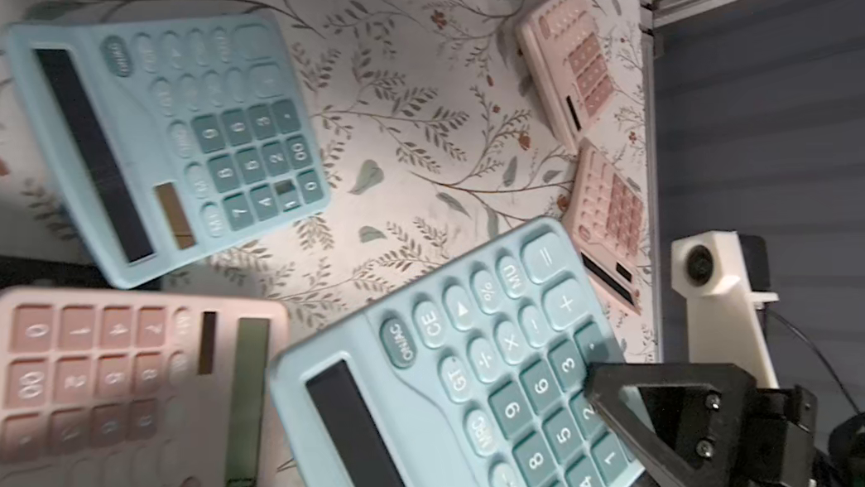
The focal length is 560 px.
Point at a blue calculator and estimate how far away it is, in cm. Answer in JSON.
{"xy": [170, 121], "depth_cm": 30.2}
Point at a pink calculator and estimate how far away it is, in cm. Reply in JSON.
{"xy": [125, 431], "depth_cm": 27.3}
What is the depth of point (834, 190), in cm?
61.3
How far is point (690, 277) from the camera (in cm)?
30.2
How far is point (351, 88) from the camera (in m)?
0.400
